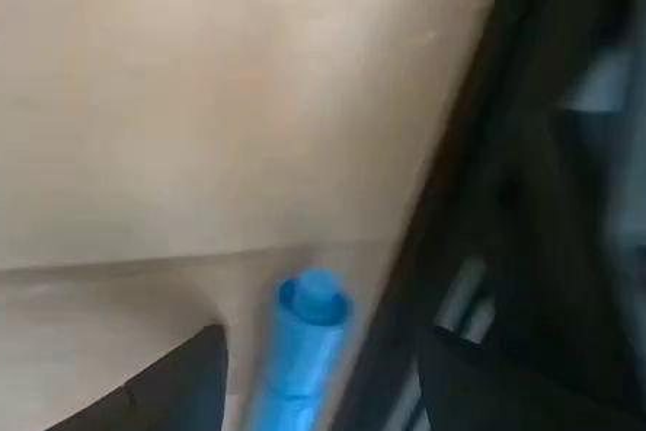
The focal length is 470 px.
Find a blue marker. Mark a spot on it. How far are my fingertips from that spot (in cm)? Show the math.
Where the fingertips would meet: at (326, 347), depth: about 10.9 cm
Blue marker: at (312, 303), depth: about 10.1 cm
Forward = object depth - fingertip depth = 10.1 - 10.9 = -0.8 cm
Right of the fingertips: about -0.4 cm
Down from the fingertips: about -1.1 cm
Total distance = sqrt(forward^2 + right^2 + down^2) = sqrt((-0.8)^2 + (-0.4)^2 + (-1.1)^2) = 1.4 cm
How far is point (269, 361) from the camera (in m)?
0.115
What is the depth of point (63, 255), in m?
0.085
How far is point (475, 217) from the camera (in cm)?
10.3
